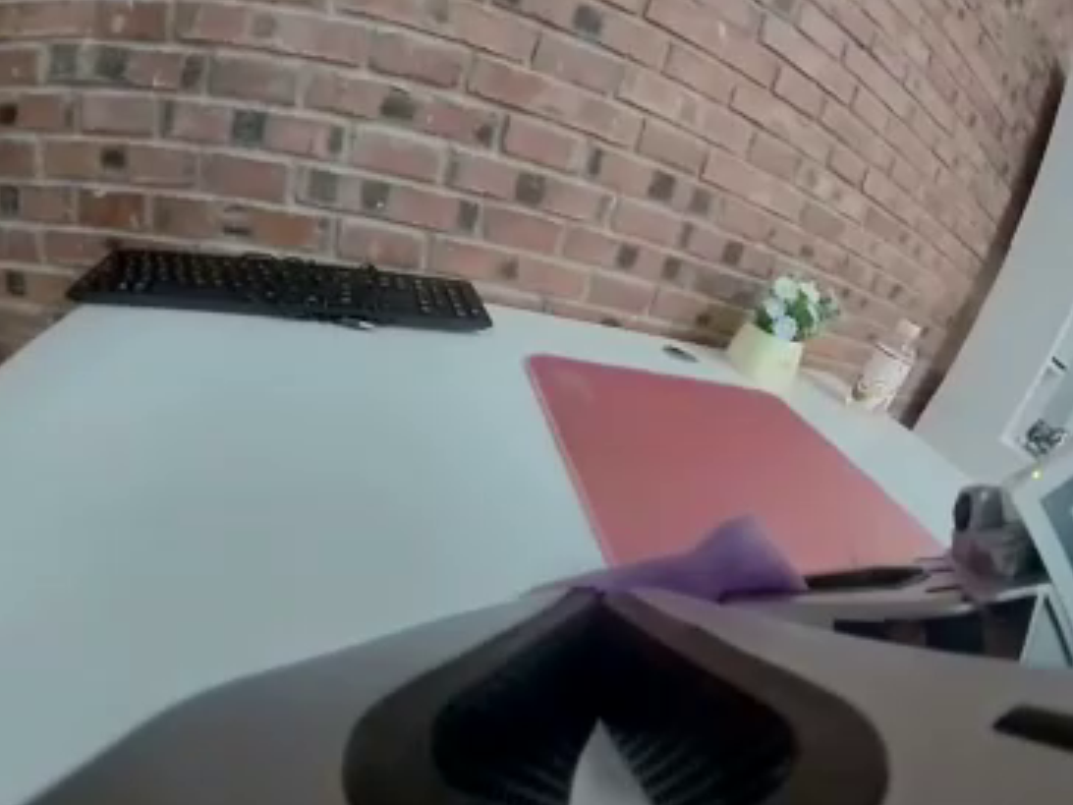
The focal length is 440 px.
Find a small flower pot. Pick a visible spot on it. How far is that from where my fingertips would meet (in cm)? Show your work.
Where the fingertips would meet: pixel (628, 584), depth ≈ 11.0 cm
Small flower pot: pixel (762, 358), depth ≈ 69.6 cm
Ahead = object depth − fingertip depth = 69.6 − 11.0 = 58.6 cm
Right of the fingertips ≈ 25.8 cm
Down from the fingertips ≈ -8.8 cm
Distance = √(ahead² + right² + down²) = √(58.6² + 25.8² + (-8.8)²) = 64.6 cm
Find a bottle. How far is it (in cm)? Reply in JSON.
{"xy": [879, 378], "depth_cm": 70.7}
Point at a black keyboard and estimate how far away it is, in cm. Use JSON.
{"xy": [316, 293], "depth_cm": 40.4}
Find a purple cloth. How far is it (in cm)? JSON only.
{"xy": [735, 561], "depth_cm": 18.3}
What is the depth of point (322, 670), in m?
0.065
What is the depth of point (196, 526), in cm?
17.6
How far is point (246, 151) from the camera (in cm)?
41.1
